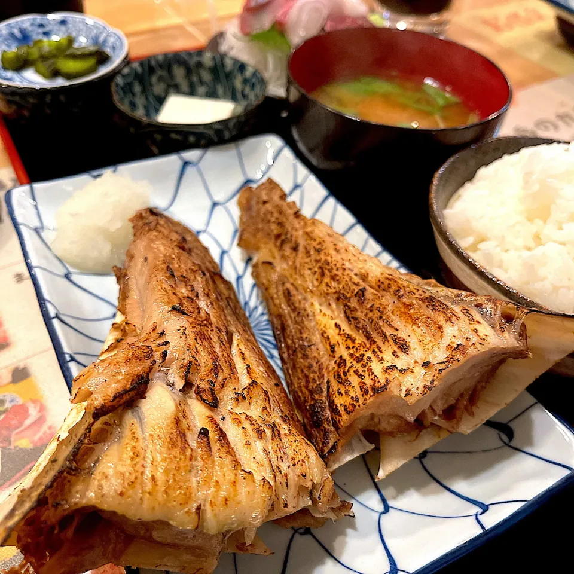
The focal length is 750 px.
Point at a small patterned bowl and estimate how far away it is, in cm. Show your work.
Position in the image: (192, 82)
Edges: (114, 100), (265, 92)
Size in the image = sqrt((265 - 114)**2 + (100 - 92)**2) = 151 px
Actual size ~ 8.8 cm
Distance = focal length * actual size / size in the image = 750 * 8.8 / 151 = 43.7 cm
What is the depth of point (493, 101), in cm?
40.7
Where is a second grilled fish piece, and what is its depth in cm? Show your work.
Position in the image: (368, 333)
Edges: (241, 235), (471, 412)
Size in the image = sqrt((471 - 241)**2 + (412 - 235)**2) = 290 px
Actual size ~ 11.5 cm
Distance = focal length * actual size / size in the image = 750 * 11.5 / 290 = 29.7 cm
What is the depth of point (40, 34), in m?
0.465
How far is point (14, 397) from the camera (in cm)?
31.7
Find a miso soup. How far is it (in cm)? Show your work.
Position in the image: (397, 102)
Edges: (313, 91), (477, 113)
Size in the image = sqrt((477 - 313)**2 + (113 - 91)**2) = 165 px
Actual size ~ 9.4 cm
Distance = focal length * actual size / size in the image = 750 * 9.4 / 165 = 42.7 cm
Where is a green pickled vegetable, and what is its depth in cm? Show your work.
Position in the image: (88, 52)
Edges: (67, 51), (109, 55)
Size in the image = sqrt((109 - 67)**2 + (55 - 51)**2) = 42 px
Actual size ~ 2.5 cm
Distance = focal length * actual size / size in the image = 750 * 2.5 / 42 = 44.6 cm
